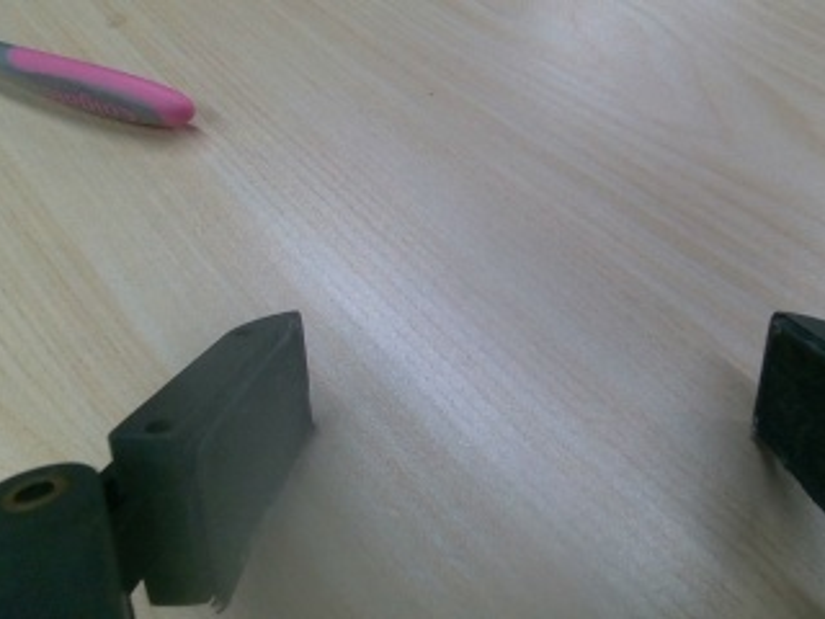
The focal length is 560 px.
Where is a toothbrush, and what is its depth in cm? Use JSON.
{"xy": [81, 83], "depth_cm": 13.6}
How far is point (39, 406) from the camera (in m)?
0.106
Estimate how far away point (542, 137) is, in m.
0.137
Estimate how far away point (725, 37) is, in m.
0.154
